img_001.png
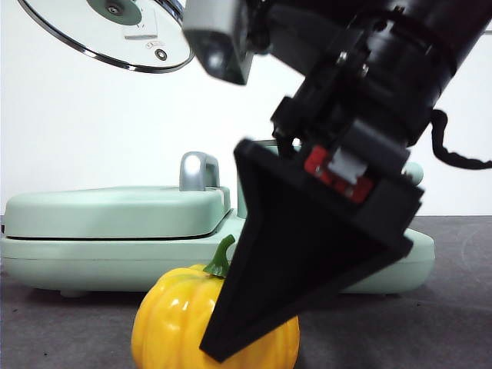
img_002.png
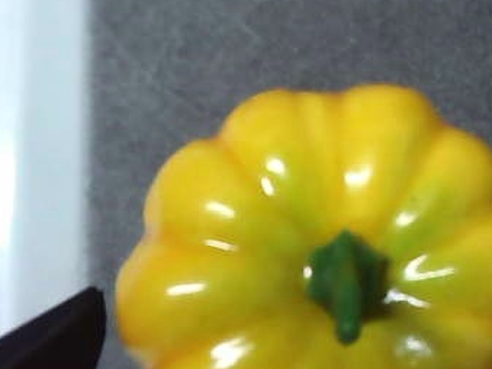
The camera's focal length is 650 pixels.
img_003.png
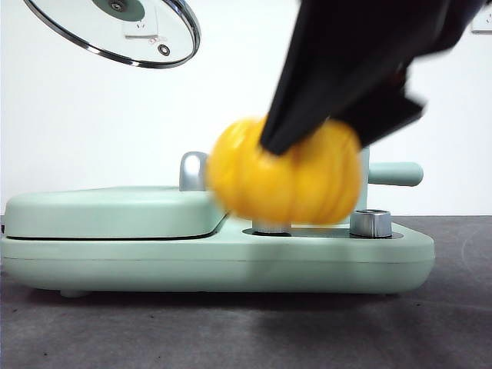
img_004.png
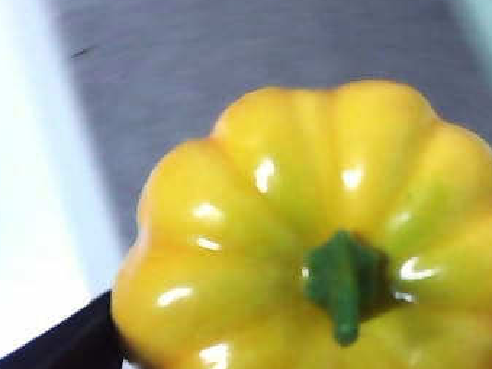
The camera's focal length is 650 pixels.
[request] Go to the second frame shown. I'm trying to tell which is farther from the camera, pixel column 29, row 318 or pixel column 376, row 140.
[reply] The farther one is pixel column 29, row 318.
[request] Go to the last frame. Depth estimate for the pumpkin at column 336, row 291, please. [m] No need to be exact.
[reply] Estimated at 0.10 m.
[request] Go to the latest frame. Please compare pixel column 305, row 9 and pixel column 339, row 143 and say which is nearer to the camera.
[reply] Pixel column 339, row 143 sits closer.
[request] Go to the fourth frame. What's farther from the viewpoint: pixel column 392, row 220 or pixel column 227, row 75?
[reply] Pixel column 227, row 75 is further away.
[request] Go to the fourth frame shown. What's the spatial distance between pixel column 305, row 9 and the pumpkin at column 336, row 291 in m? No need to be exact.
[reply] Close to 0.18 m.
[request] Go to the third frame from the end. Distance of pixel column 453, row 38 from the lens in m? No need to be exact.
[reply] Its depth is about 0.16 m.
